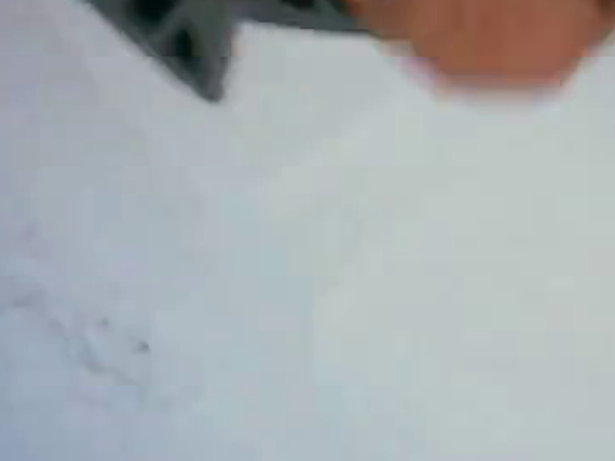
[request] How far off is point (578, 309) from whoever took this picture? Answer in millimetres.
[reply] 225 millimetres.
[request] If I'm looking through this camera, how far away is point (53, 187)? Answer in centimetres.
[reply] 20.8 centimetres.
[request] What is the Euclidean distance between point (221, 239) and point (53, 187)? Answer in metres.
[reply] 0.045 metres.
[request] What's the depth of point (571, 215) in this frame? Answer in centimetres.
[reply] 23.1 centimetres.
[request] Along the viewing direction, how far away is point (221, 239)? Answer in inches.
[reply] 8.3 inches.
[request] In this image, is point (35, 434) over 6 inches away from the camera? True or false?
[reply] True.
